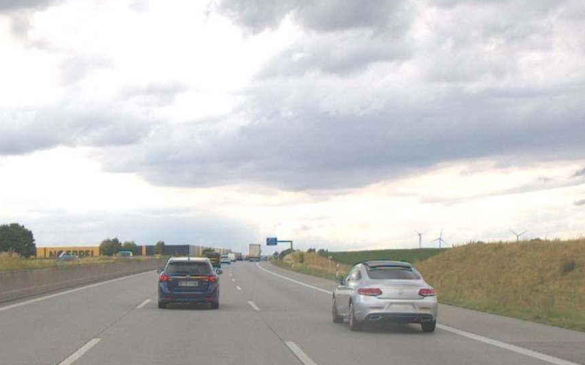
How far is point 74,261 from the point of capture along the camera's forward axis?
194ft

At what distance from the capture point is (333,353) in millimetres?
17493

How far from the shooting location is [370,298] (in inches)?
838

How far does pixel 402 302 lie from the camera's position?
21.0 m

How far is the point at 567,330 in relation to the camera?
24.1 metres

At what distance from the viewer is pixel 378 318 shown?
21054mm

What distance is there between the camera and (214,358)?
16321 millimetres

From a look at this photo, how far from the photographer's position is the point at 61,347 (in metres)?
17.9

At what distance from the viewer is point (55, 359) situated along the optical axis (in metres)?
15.7
